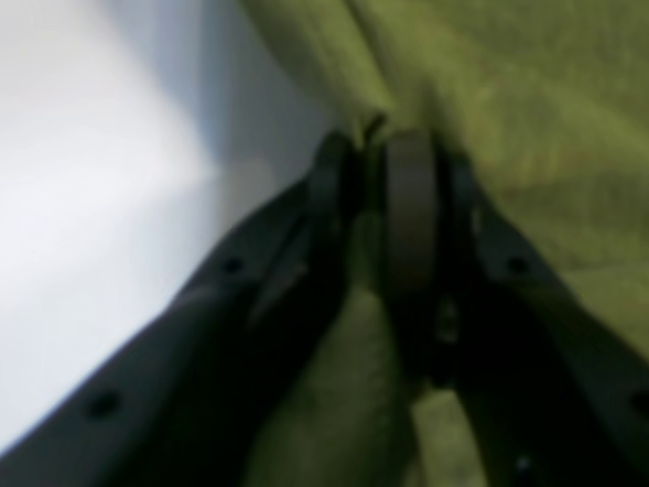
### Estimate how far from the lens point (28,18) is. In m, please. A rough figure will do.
Around 0.13 meters.

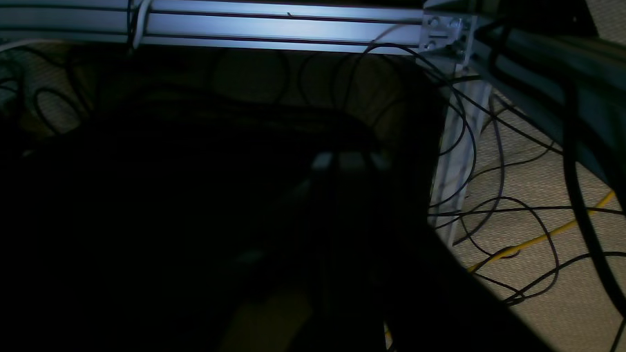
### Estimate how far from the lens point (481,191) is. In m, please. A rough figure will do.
Around 0.67 meters.

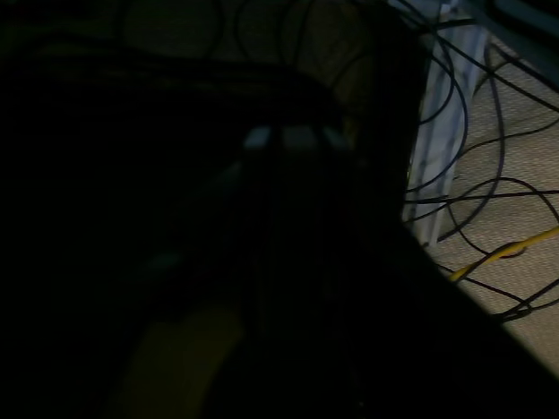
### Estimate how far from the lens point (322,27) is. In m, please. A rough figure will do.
Around 0.59 meters.

